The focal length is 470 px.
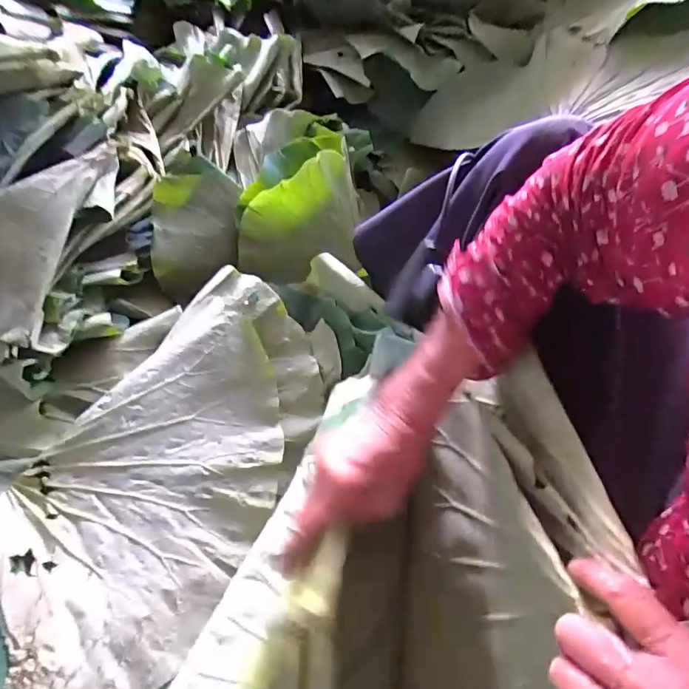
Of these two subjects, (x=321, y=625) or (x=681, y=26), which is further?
(x=681, y=26)

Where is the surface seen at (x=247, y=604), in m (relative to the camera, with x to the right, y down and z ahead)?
(-0.093, 0.249, 0.455)

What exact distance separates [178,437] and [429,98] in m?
0.782

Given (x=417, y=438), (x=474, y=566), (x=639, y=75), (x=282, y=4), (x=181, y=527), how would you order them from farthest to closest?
(x=282, y=4), (x=639, y=75), (x=181, y=527), (x=474, y=566), (x=417, y=438)

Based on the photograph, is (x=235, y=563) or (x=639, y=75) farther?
(x=639, y=75)

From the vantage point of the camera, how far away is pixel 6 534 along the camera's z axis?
0.463 m

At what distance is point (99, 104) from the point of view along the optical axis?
1.968 ft

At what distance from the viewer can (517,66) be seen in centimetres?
90.4

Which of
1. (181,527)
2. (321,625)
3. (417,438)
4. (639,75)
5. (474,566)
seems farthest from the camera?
(639,75)

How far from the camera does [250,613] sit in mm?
447

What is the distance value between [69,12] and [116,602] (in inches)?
35.40

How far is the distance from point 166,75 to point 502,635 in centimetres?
93.6

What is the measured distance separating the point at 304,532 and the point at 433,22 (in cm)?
90.8

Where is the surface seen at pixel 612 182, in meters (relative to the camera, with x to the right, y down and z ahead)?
(0.164, -0.099, 0.291)

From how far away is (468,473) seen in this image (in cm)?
40.6

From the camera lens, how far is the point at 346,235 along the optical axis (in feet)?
2.494

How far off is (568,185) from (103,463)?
0.511 meters

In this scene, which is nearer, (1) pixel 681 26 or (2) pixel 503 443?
(2) pixel 503 443

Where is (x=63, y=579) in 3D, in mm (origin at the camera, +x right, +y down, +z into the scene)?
(-268, 224, 454)

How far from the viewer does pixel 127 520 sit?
1.630 ft

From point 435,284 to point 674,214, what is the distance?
0.165m

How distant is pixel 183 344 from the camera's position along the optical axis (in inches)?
22.81

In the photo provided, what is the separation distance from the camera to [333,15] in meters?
1.007
